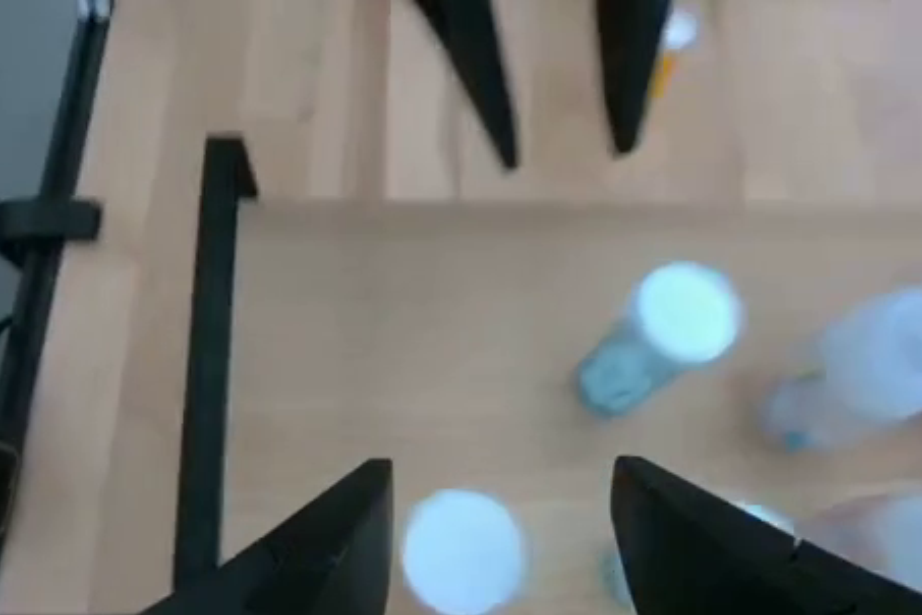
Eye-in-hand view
Scanning upward from the bottom edge of the image, which of the small white-capped bottle at x=676, y=328 or the white round cap at x=465, y=542 do you hit first?

the white round cap

Which side of the white round cap at x=465, y=542 is the small white-capped bottle at x=676, y=328 not on, right or left?

left

A point further along the ray from the small white-capped bottle at x=676, y=328 past the white round cap at x=465, y=542 lies on which side of the white round cap at x=465, y=542, left or right?

left

If the image is revealed gradually from the bottom up, which of the white round cap at x=465, y=542 or the small white-capped bottle at x=676, y=328 appears last?

the small white-capped bottle

